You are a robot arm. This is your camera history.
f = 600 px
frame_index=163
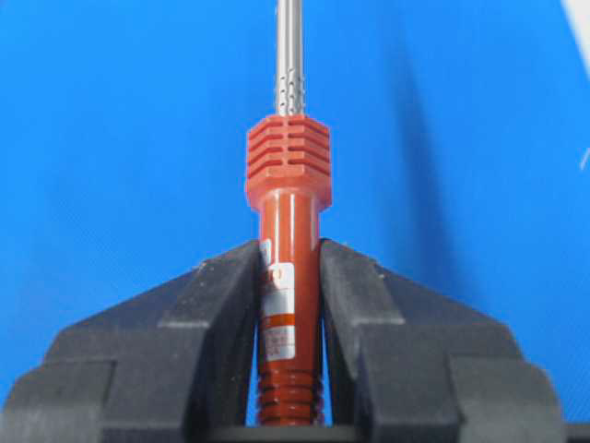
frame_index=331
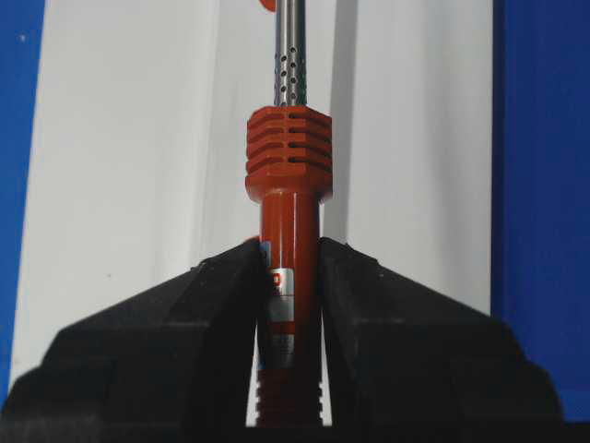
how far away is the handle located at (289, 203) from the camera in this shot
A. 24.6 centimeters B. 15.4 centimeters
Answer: B
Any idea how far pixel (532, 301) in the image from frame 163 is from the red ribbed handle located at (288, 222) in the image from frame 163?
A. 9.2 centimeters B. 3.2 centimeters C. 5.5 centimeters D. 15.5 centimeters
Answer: A
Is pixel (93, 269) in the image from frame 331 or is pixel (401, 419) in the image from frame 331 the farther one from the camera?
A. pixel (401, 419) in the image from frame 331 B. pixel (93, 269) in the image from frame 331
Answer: B
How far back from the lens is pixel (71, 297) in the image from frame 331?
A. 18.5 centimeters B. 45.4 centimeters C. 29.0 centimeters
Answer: C
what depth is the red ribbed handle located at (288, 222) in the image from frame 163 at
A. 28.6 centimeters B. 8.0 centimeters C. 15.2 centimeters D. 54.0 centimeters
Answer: C
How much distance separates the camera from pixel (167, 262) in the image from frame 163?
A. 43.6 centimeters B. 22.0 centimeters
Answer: B
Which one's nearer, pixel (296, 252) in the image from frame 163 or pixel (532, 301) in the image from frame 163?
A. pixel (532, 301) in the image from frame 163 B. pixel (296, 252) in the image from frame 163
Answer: B
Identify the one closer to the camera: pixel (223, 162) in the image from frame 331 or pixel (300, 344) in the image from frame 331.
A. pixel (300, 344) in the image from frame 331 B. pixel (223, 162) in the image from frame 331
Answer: A
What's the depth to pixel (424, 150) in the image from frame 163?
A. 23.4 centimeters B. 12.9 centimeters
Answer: A
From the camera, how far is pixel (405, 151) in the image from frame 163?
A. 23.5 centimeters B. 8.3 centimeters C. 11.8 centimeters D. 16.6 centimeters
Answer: A
